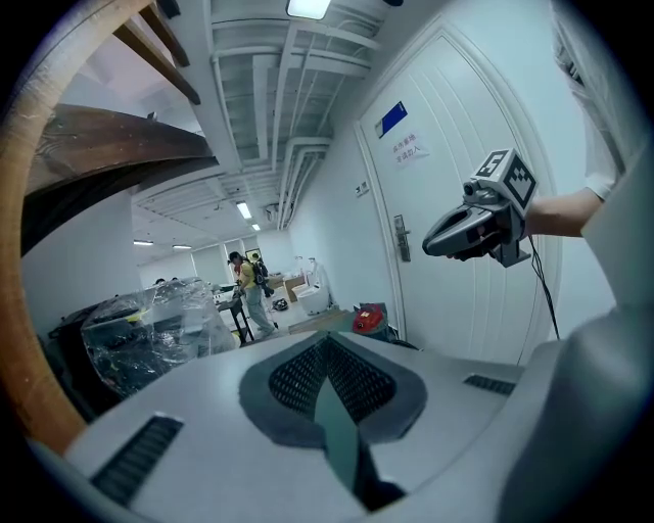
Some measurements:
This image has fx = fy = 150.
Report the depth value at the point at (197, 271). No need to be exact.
Around 458 cm.
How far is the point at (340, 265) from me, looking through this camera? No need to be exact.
It's roughly 234 cm from the lens.
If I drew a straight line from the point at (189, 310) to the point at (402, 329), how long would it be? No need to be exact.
It comes to 155 cm.
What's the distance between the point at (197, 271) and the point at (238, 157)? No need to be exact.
approx 499 cm
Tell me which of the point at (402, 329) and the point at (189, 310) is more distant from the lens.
Probably the point at (402, 329).
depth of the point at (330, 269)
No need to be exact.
I'd estimate 285 cm.
